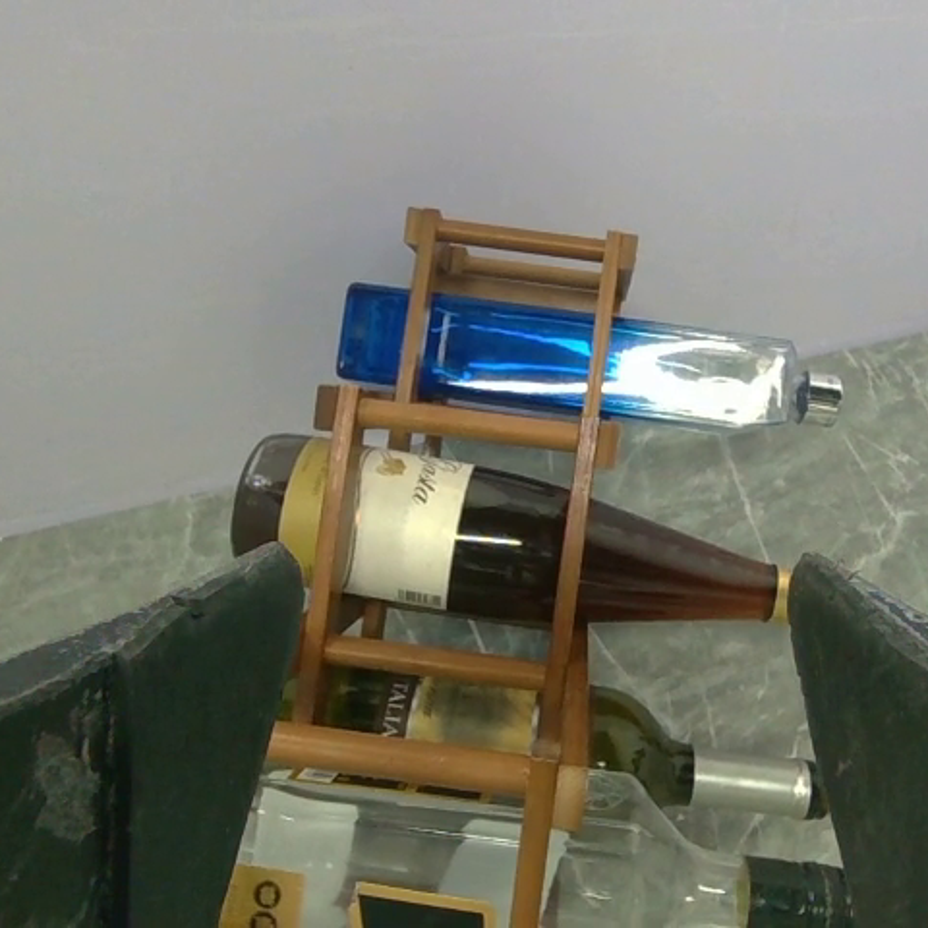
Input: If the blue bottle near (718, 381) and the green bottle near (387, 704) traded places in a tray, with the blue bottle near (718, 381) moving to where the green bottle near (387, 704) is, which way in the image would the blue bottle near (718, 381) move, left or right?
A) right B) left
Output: B
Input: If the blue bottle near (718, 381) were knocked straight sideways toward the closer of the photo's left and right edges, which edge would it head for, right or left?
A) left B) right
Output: B
